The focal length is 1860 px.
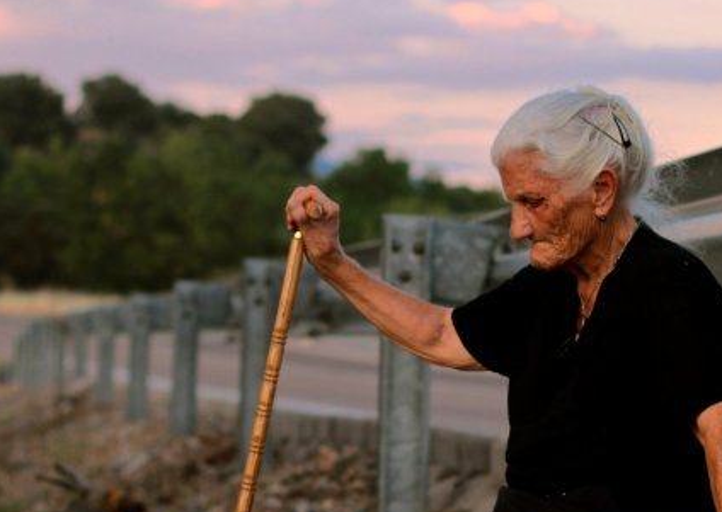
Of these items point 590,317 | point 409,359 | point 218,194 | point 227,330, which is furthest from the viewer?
point 218,194

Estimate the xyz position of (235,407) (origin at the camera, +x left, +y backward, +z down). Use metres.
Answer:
(0.82, -12.26, 1.00)

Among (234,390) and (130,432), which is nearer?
(130,432)

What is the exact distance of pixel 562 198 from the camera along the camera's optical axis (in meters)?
4.12

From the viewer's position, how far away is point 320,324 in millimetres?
8976

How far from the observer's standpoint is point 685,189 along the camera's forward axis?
5.19m

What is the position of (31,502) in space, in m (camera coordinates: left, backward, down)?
(2.02, -11.45, 1.52)

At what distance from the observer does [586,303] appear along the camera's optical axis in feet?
13.9

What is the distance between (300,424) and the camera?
9.30 m

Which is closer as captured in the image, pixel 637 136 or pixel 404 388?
pixel 637 136

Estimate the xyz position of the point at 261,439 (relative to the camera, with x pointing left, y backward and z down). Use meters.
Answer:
(0.26, -4.85, 0.48)

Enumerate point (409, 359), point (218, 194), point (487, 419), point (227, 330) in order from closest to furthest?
point (409, 359)
point (227, 330)
point (487, 419)
point (218, 194)

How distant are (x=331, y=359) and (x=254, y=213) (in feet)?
166

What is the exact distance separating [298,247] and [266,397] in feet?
1.39

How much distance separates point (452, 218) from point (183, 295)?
14.5ft

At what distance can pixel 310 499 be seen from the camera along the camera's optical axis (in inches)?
316

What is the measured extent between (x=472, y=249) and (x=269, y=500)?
1.92m

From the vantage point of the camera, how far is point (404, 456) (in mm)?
6605

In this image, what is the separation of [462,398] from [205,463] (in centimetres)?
760

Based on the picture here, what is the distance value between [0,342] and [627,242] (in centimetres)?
4446

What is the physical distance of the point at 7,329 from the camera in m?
55.9

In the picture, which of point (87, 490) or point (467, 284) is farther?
point (87, 490)

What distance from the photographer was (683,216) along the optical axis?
5.22 metres
